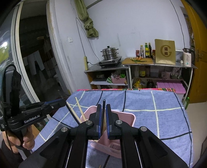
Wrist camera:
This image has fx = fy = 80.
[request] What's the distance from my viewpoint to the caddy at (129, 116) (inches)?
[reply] 7.5in from the camera.
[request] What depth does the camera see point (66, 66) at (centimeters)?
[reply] 106.7cm or so.
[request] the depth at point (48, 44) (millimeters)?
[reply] 2030mm from the camera.
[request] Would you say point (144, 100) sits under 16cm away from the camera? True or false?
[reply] False
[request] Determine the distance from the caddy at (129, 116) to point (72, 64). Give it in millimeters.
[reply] Somewhere around 1140mm.
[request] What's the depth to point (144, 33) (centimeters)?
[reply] Point (144, 33) sits about 98.6cm away.
